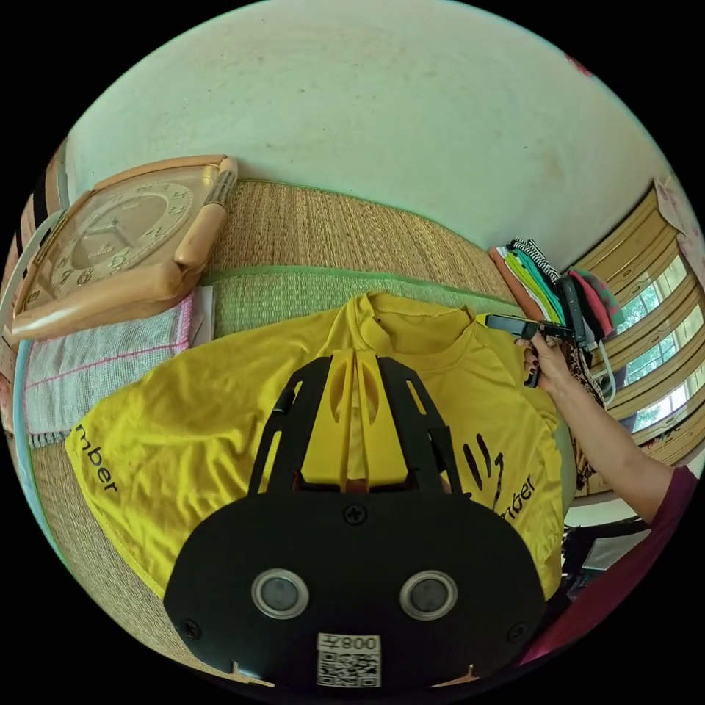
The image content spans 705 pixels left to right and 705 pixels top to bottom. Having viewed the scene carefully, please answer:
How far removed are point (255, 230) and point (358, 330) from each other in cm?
24.2

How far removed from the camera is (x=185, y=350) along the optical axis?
0.155m

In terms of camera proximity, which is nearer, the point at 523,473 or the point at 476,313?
the point at 523,473

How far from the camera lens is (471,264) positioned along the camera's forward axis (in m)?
0.553

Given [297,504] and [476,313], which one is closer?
[297,504]

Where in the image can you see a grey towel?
(95, 360)

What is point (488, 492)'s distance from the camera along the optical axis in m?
0.252

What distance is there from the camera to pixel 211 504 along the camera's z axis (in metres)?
0.133

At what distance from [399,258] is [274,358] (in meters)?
0.322

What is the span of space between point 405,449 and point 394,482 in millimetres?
13

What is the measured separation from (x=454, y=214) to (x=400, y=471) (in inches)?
31.18

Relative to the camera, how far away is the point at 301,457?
6.6cm

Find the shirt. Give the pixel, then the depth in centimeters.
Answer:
(220, 412), 16.5 centimeters

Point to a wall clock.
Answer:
(117, 235)

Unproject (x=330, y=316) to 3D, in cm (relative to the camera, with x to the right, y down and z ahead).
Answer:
(-3.1, -5.3, 25.6)

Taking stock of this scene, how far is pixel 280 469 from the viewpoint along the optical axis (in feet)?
0.202

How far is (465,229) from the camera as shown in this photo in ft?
2.048

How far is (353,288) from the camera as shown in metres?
0.304

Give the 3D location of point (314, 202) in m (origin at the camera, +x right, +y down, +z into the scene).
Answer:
(-0.087, -0.336, 0.364)

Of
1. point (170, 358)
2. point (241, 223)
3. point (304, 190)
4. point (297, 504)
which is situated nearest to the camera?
point (297, 504)
